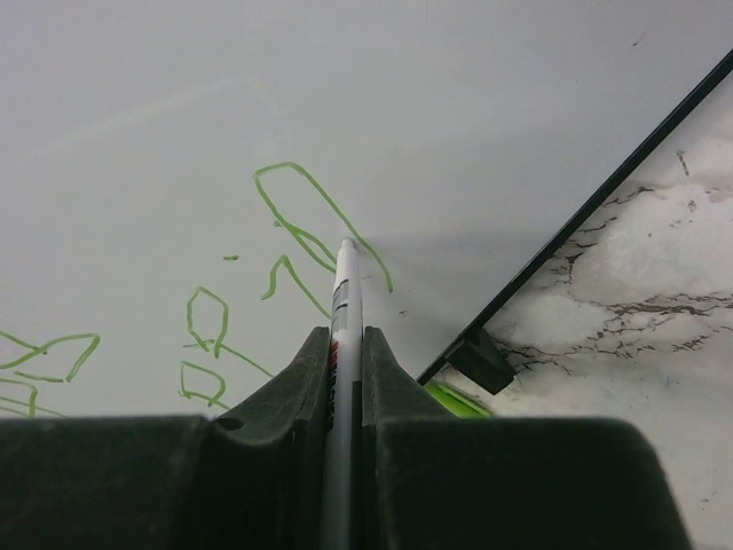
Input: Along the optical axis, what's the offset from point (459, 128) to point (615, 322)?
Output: 3.3 cm.
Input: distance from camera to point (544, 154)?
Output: 16.4 cm.
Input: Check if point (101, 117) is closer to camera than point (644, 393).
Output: Yes.
